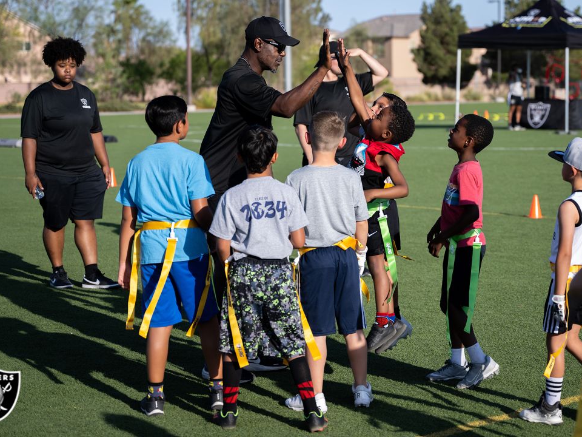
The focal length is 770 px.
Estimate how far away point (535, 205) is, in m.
11.102
